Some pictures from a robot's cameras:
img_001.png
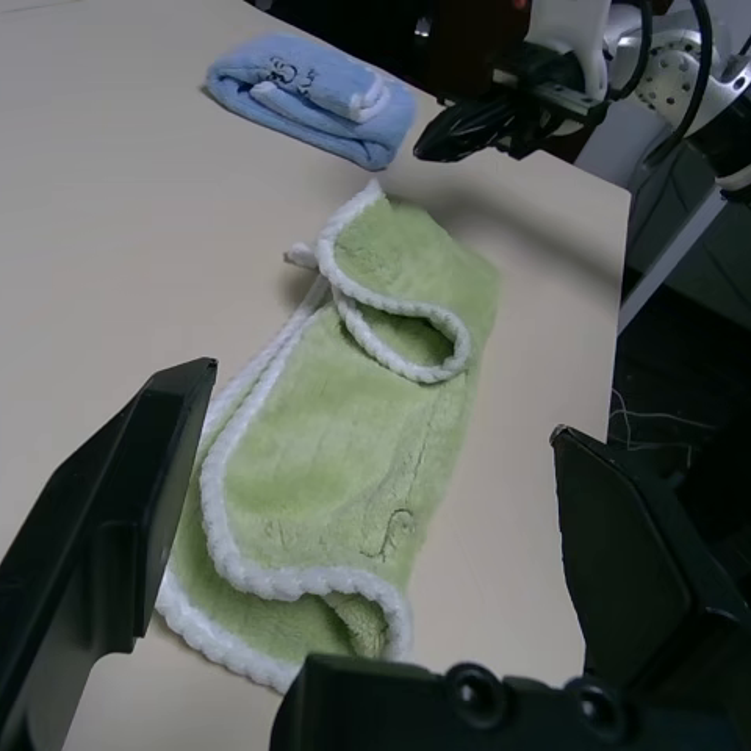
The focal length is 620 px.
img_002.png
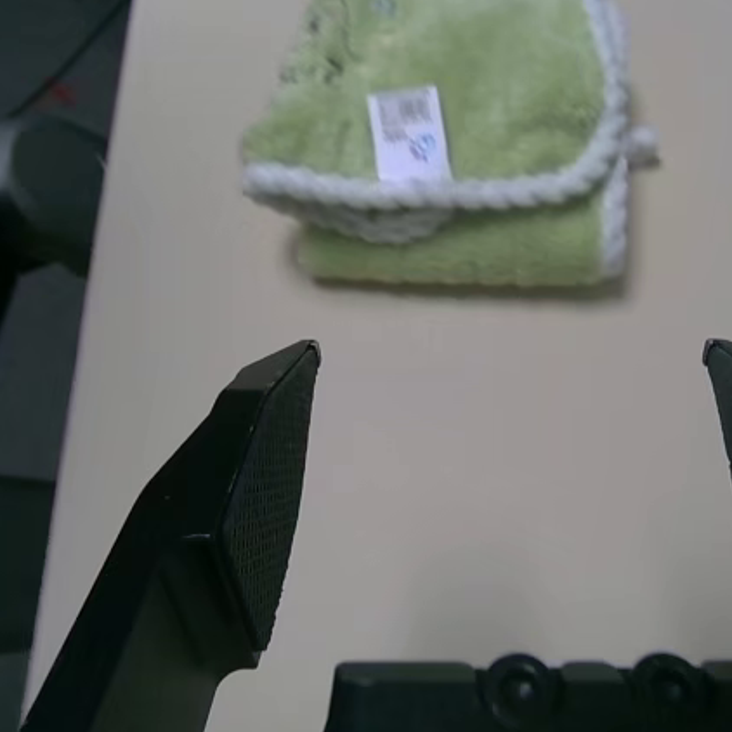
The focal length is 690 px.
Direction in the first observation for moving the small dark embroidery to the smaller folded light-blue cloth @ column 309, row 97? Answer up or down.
Up.
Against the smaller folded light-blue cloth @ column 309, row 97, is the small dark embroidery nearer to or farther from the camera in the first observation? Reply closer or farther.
Closer.
